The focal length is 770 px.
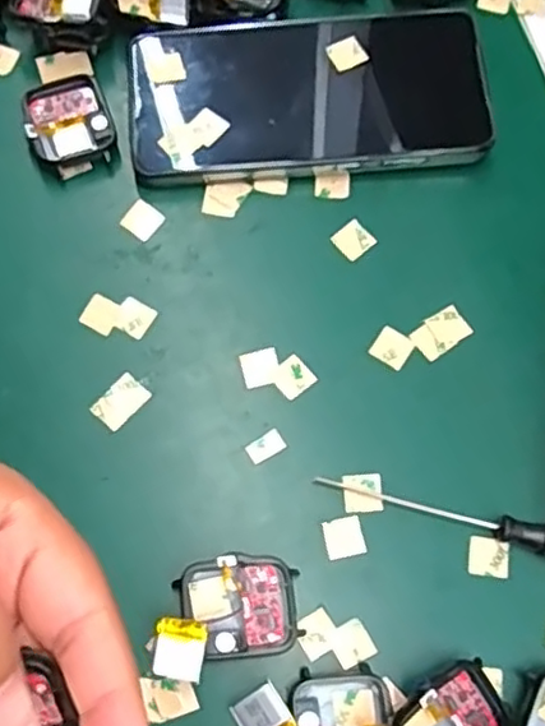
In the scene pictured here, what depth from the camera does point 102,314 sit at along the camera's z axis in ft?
1.105

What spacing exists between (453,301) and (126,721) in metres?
0.236

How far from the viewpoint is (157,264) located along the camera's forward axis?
0.347 meters

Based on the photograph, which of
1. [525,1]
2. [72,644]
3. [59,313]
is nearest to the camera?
[72,644]

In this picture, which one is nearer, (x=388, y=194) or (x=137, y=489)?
(x=137, y=489)

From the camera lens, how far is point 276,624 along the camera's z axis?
0.941 feet

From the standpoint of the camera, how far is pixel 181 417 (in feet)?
1.061

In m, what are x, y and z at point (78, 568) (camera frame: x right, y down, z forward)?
(-0.050, 0.053, 0.191)

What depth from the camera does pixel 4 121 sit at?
373 mm

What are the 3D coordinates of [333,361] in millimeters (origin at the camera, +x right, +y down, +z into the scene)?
(26, 0, 336)

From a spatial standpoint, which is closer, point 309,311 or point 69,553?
point 69,553

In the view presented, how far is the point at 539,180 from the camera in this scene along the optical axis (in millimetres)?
374

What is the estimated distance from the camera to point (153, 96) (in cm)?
36.5

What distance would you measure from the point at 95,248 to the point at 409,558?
193 mm

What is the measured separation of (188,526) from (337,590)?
0.066 m

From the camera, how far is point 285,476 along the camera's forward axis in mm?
316

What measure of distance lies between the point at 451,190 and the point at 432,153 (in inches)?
0.78

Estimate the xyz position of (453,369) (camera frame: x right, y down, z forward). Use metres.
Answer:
(0.077, 0.004, 0.337)

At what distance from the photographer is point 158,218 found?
0.356 m

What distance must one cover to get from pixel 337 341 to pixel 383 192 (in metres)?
0.077

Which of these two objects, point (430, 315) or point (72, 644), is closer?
point (72, 644)

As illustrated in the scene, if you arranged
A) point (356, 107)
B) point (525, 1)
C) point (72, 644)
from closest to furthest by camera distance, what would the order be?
point (72, 644)
point (356, 107)
point (525, 1)

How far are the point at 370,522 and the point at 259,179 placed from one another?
16.4cm
